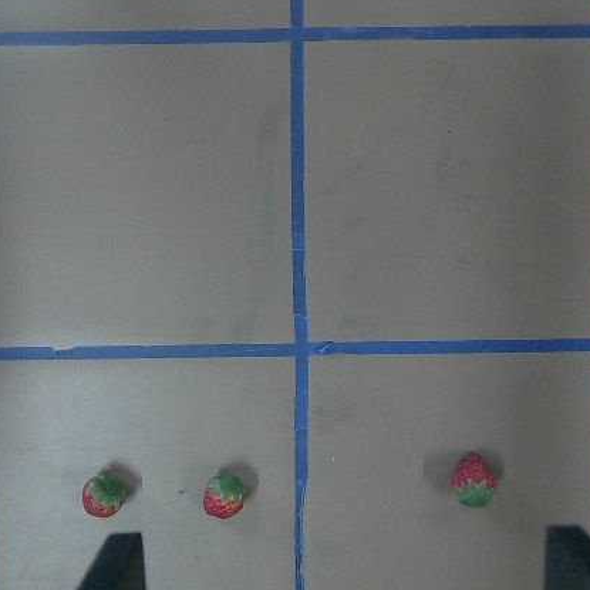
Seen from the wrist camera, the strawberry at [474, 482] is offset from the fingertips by 11.9cm right.
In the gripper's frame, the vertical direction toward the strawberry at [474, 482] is down.
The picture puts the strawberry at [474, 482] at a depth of 48.4cm.
